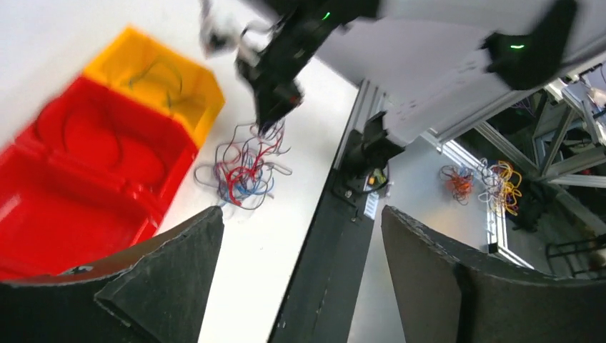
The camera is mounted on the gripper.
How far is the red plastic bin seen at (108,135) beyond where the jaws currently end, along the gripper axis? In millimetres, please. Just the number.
257

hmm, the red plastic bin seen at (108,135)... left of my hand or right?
left

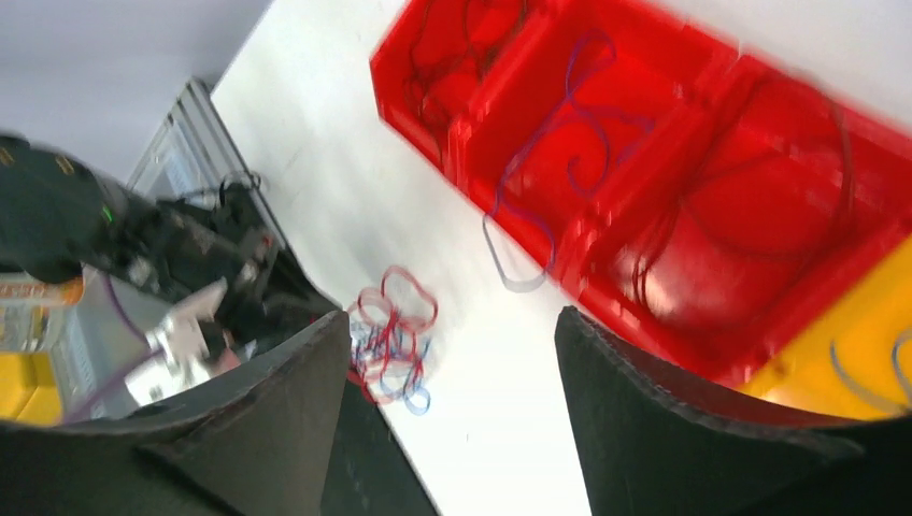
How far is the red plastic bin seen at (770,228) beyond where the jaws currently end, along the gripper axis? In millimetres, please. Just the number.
129

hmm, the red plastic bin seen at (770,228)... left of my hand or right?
right

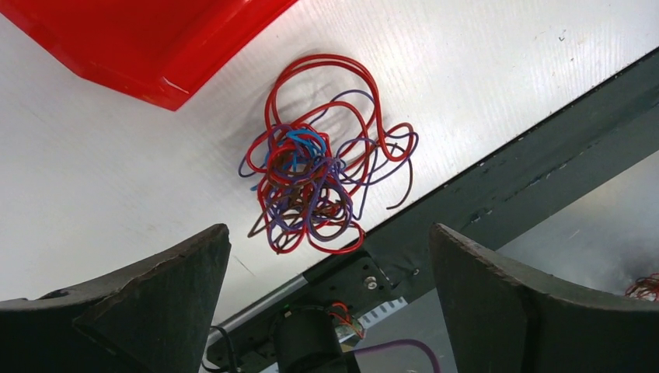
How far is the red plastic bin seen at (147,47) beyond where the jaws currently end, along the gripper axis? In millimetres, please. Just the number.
101

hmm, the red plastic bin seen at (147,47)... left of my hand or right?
left

